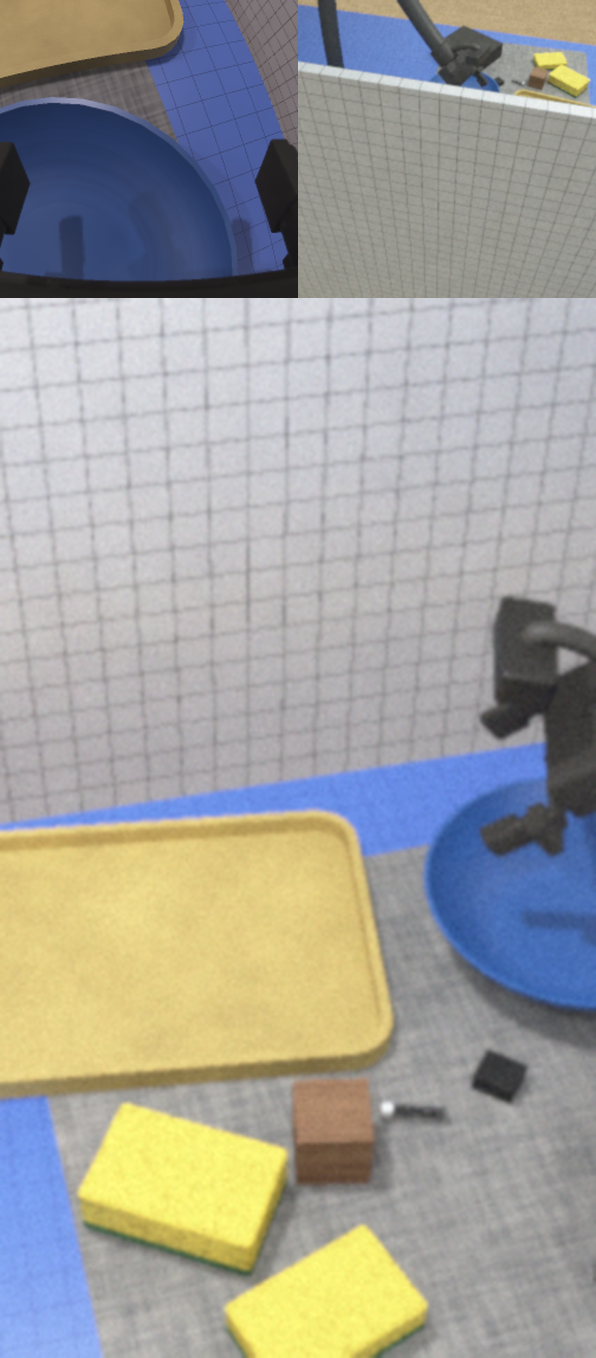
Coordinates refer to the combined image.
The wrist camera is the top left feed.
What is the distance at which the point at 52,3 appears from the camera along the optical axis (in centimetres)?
18.2

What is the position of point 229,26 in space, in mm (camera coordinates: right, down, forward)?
(64, -95, 198)

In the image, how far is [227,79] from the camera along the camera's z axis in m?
0.191

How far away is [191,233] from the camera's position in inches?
6.03

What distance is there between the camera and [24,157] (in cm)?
15.5

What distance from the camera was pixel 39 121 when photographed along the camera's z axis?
14.3 centimetres

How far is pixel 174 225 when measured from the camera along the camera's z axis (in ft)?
0.520

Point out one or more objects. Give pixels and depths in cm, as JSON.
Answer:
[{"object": "bowl", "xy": [86, 198], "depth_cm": 16.7}]

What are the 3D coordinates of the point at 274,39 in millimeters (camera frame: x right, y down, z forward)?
(240, -205, 463)

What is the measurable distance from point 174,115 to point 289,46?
1.235 ft

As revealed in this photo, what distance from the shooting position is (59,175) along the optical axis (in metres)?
0.164

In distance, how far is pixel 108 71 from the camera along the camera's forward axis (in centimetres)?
18.3
